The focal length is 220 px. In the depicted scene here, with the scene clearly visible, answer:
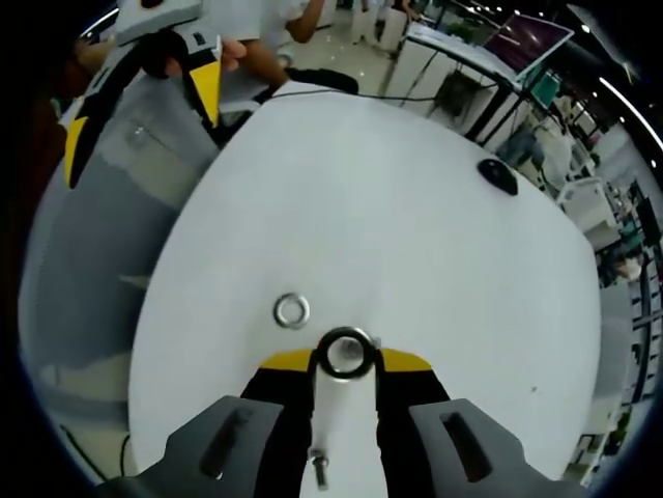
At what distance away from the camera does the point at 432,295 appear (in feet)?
0.765

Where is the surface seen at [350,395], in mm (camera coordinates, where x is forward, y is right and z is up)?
(183, 11, -140)

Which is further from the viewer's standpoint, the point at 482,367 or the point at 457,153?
the point at 457,153

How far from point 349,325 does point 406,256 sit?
0.102 metres

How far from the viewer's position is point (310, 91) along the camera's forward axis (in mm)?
337

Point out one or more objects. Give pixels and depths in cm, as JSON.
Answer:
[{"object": "large washer", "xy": [344, 332], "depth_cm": 12.6}]

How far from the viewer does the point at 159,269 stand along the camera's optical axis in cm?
19.5

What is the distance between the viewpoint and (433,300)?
0.759 ft

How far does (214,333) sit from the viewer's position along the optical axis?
0.606 feet

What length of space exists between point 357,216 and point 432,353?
0.588 feet

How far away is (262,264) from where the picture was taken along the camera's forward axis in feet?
0.715

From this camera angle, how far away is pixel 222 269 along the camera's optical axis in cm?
20.9

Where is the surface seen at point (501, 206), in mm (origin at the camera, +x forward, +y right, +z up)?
(312, 295, 84)

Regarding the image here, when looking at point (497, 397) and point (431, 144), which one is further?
point (431, 144)

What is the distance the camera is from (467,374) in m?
0.204

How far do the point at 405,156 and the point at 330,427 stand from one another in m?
0.370

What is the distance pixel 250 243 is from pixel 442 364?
0.833 ft

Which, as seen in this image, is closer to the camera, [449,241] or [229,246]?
[229,246]
